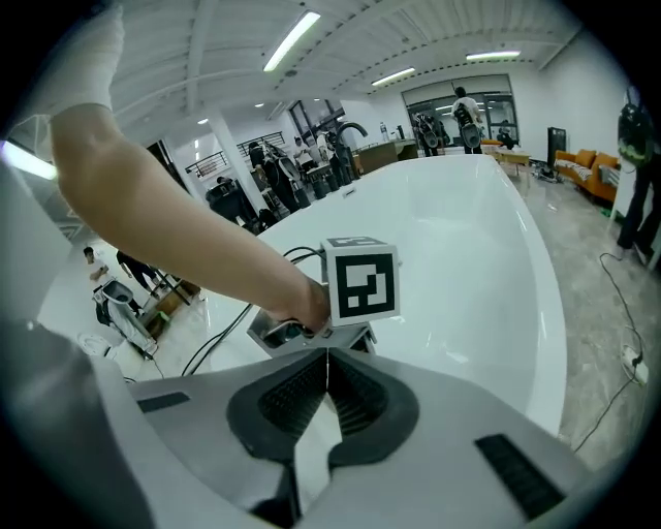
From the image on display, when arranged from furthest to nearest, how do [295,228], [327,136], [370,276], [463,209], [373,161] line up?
[327,136]
[373,161]
[463,209]
[295,228]
[370,276]

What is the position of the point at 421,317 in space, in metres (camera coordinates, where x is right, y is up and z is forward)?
(0.341, -0.188, 0.536)

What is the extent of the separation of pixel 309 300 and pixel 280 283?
3.1 cm

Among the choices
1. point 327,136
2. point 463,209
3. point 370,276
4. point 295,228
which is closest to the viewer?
point 370,276

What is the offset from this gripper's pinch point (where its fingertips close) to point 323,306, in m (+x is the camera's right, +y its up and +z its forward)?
(-0.001, 0.017, 0.040)

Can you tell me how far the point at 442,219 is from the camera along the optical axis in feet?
3.117

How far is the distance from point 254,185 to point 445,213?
2859 mm

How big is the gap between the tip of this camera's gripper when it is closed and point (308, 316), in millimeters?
42

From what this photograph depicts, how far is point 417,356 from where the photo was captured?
430 mm

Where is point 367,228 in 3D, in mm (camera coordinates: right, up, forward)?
(190, 215, 829)

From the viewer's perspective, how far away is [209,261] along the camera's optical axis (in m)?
0.113

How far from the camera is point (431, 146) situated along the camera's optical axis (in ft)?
10.849

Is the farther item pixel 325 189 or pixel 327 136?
pixel 327 136

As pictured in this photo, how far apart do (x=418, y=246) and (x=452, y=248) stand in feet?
0.632

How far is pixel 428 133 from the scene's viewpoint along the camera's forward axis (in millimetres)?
3083

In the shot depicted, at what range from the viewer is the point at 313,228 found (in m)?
0.637

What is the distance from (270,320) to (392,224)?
0.995 m

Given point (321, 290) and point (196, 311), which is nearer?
point (321, 290)

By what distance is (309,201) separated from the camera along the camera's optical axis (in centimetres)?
63.0

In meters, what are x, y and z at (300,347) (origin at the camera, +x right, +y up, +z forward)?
(-0.032, -0.080, 0.146)

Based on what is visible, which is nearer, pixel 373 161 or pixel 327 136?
pixel 373 161

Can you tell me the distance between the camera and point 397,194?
38.13 inches

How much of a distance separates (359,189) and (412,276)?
520mm

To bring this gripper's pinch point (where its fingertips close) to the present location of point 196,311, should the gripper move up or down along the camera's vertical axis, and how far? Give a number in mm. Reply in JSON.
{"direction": "down", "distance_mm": 548}

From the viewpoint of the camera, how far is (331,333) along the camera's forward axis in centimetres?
13.8

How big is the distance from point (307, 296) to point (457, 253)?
871mm

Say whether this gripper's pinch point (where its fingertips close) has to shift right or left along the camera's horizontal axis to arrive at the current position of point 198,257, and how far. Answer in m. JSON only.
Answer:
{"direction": "left", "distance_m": 0.107}
